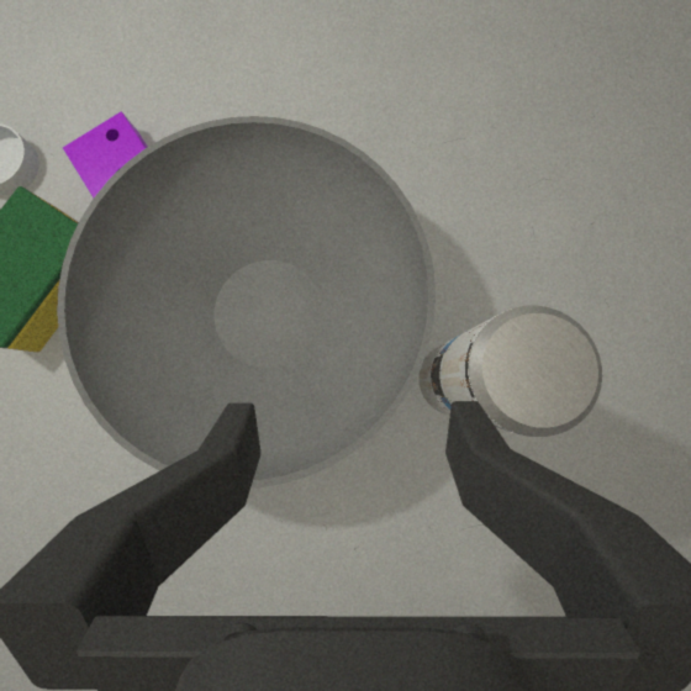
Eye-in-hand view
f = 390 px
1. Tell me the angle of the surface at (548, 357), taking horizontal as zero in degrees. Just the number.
0
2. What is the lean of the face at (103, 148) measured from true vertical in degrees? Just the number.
90
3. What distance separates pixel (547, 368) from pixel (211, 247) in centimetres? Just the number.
23.6
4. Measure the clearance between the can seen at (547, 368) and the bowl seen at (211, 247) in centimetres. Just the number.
0.8
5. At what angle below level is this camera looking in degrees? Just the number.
83
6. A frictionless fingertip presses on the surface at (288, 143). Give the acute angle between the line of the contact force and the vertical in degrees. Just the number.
58
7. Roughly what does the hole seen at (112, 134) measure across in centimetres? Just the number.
1.0
